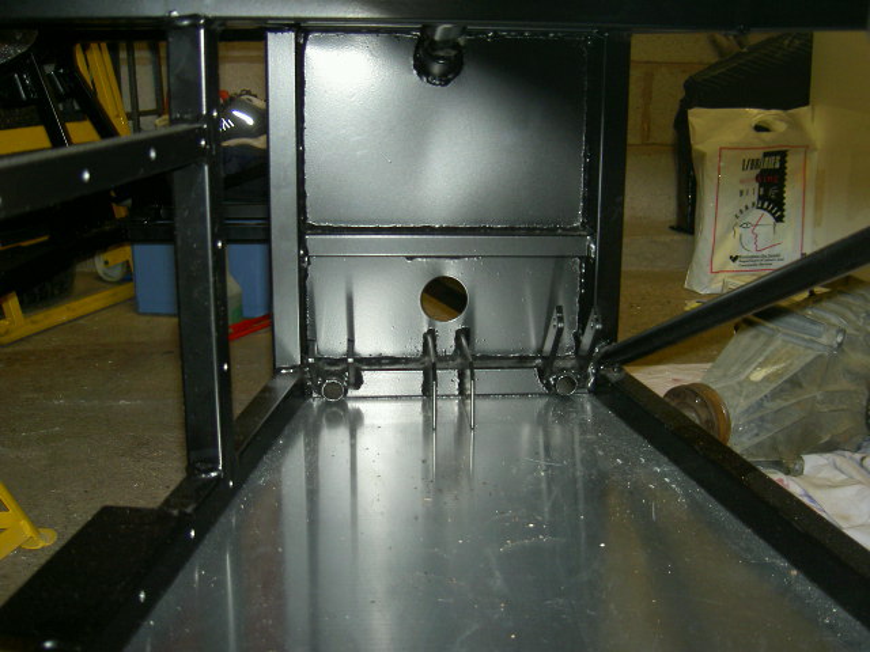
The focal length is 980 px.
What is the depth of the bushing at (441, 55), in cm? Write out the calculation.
Endpoints: (438, 24), (438, 86)
Physical size ≈ 5.1 cm
Apparent size = 86 − 24 = 62 px
Depth = focal length × physical size / apparent size = 980 × 5.1 / 62 = 80.6 cm
